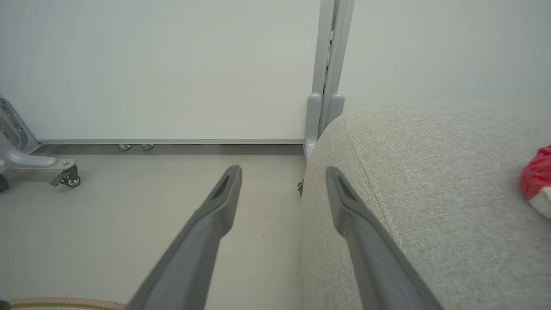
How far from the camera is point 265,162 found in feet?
2.329

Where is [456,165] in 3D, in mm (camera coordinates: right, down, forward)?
(152, 8, 171)

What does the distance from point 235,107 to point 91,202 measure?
19.32 inches

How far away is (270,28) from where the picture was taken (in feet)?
1.651

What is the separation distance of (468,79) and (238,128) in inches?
26.36

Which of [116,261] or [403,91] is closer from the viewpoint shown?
[116,261]

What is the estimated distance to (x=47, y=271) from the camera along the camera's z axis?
437 mm

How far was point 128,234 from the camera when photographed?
0.508m

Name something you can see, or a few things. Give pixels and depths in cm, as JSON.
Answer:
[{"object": "plain white wall", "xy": [172, 64], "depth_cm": 55.2}, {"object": "grey upright post", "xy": [336, 64], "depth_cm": 55.1}]

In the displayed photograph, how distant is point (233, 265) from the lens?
1.475ft

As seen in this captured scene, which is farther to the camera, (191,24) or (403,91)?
(403,91)

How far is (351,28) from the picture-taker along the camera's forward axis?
0.499m

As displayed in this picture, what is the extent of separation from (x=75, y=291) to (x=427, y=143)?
0.659 metres

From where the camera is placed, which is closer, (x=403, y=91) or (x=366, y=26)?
(x=366, y=26)

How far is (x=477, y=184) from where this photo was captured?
0.501ft

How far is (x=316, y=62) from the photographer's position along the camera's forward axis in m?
0.549

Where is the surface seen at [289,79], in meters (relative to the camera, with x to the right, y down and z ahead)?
(0.043, -0.209, 0.575)

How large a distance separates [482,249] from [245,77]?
56.5cm
